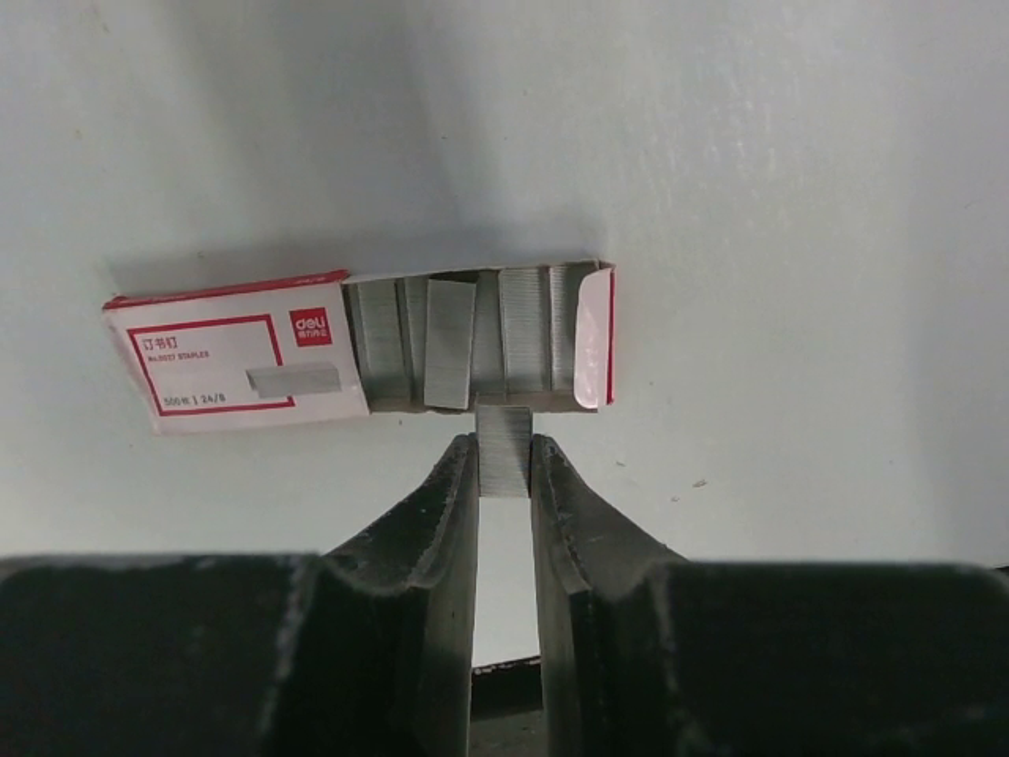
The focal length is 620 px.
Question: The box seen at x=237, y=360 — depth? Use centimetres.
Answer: The depth of the box seen at x=237, y=360 is 16.8 cm.

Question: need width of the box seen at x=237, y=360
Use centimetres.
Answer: The real width of the box seen at x=237, y=360 is roughly 3.8 cm.

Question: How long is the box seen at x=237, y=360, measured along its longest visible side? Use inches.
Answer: Along its longest axis, the box seen at x=237, y=360 measures 5.3 in.

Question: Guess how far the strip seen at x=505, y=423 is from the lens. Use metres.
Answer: From the lens, the strip seen at x=505, y=423 is about 0.147 m away.

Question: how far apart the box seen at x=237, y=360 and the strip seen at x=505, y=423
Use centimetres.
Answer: The distance from the box seen at x=237, y=360 to the strip seen at x=505, y=423 is 7.8 cm.

